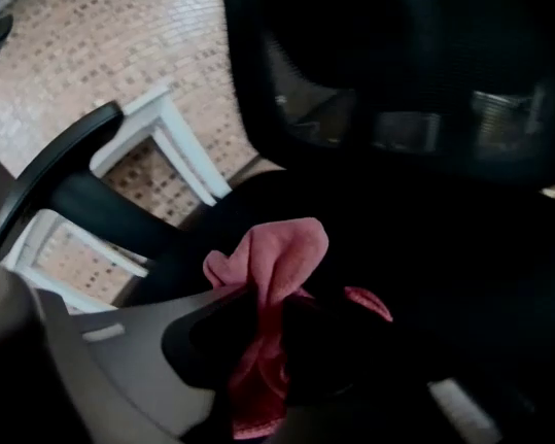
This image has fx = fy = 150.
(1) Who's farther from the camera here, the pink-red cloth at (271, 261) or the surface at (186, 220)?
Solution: The surface at (186, 220).
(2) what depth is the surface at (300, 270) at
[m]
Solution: About 0.10 meters.
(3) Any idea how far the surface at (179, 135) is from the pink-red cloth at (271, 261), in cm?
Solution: About 53 centimeters.
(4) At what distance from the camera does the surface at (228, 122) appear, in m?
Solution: About 0.99 meters.
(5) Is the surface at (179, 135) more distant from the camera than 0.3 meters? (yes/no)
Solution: Yes.
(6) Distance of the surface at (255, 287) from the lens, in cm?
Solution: About 10 centimeters.
